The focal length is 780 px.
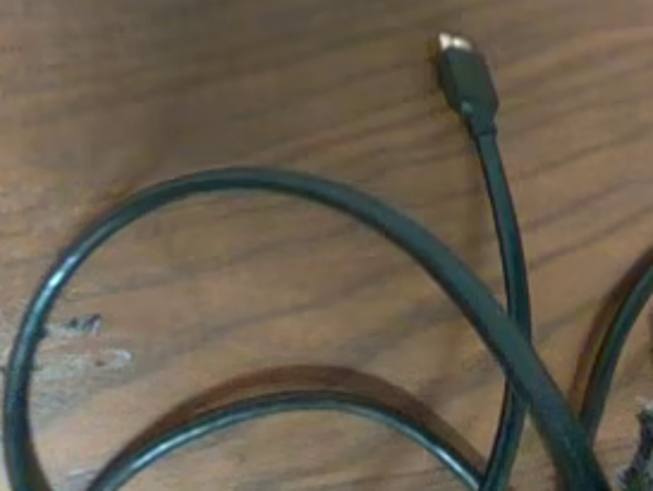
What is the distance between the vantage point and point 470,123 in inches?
9.22

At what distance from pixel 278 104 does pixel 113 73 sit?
0.160 feet

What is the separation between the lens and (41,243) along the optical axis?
0.209 meters

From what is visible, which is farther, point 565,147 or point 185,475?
point 565,147

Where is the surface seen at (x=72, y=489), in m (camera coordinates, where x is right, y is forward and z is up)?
(-0.069, 0.206, -0.067)

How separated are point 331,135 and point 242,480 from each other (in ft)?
0.334

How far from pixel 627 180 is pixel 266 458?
0.451ft

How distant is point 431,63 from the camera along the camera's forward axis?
0.239m

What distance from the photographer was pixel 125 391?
21.1 cm

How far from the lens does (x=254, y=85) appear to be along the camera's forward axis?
22.6cm

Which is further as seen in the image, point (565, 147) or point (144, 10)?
point (565, 147)

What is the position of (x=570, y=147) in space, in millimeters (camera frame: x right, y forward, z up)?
(73, 246, 30)

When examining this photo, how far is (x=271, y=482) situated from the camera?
21.8cm

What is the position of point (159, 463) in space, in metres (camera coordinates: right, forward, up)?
(-0.047, 0.212, -0.060)

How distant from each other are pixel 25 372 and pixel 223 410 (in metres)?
0.056

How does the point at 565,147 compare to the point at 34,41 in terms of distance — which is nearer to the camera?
the point at 34,41

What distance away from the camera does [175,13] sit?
223 millimetres

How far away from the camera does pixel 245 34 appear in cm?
22.7

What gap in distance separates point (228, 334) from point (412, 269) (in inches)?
2.24

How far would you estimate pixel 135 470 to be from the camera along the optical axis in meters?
0.207

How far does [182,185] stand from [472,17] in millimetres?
103
